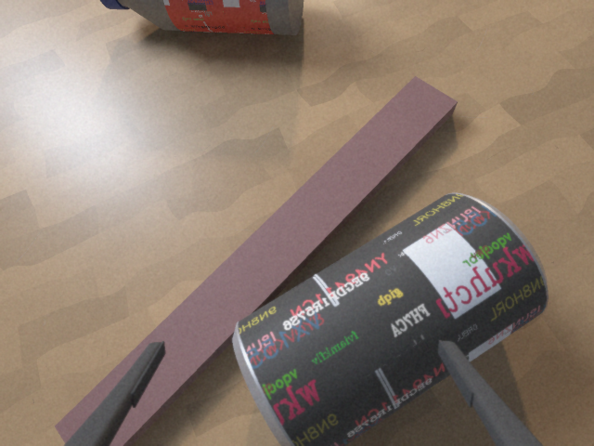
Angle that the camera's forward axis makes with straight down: 23°
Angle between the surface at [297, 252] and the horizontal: 0°
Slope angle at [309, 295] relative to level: 42°
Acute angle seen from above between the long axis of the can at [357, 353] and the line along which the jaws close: 30°
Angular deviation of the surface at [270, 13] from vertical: 9°
